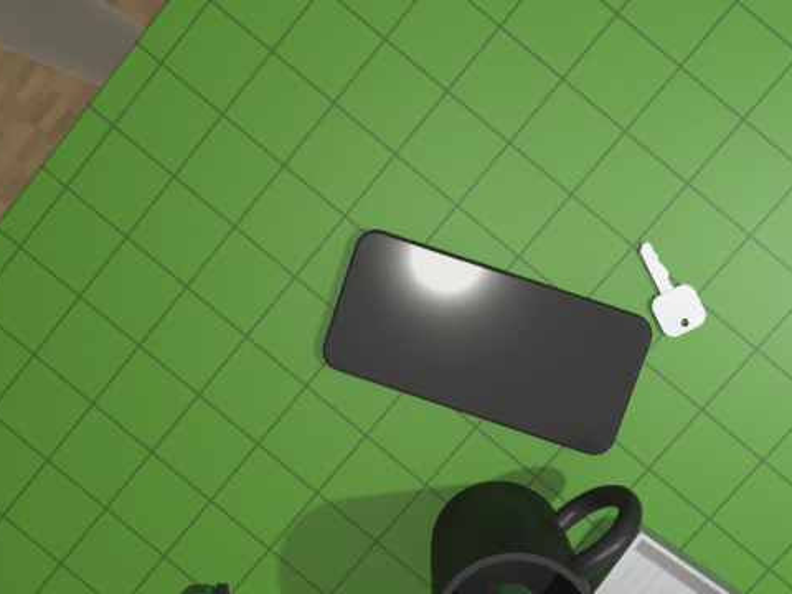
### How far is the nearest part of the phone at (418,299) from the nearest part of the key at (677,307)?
5 mm

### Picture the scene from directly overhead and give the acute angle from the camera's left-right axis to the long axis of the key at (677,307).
63 degrees

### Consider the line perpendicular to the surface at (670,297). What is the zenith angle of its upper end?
2 degrees

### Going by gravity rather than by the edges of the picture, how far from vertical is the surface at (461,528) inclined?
0 degrees

